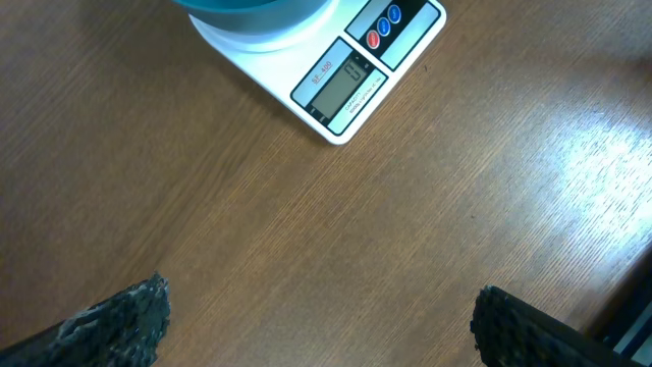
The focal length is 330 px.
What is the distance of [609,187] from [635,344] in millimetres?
123

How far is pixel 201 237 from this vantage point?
299mm

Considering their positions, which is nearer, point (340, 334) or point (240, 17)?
point (240, 17)

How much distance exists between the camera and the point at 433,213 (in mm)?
287

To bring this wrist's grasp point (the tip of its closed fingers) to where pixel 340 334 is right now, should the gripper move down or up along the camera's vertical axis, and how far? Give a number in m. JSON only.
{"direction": "down", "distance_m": 0.096}

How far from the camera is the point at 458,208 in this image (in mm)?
286

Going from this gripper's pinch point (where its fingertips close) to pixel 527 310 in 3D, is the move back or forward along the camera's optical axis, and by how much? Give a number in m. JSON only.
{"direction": "back", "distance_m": 0.018}

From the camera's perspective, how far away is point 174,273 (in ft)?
0.977

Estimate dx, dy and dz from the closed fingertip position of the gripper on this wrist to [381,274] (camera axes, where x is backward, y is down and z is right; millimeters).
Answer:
(-190, 44, 48)

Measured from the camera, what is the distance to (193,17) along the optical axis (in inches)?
11.43

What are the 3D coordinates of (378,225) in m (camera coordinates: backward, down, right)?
(-0.289, 0.036, 0.045)

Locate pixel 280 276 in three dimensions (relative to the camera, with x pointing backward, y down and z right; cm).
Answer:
(-29.1, 8.1, -4.0)

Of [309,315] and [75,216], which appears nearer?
[309,315]

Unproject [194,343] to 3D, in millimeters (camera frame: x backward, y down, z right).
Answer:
(-291, 141, -118)

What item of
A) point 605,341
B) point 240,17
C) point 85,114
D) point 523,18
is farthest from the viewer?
point 85,114

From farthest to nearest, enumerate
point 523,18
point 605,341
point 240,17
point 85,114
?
point 85,114
point 523,18
point 605,341
point 240,17

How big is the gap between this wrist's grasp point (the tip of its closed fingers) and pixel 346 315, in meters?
0.206

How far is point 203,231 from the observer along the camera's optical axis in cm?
29.9

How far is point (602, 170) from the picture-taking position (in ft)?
0.920

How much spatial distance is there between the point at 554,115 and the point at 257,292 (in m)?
0.303

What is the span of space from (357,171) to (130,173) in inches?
8.32

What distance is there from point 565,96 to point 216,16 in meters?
0.293

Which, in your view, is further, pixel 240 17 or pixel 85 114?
pixel 85 114

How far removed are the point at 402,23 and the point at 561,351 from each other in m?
0.279

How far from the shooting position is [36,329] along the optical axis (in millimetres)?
302

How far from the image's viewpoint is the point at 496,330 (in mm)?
87

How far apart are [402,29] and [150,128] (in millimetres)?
248
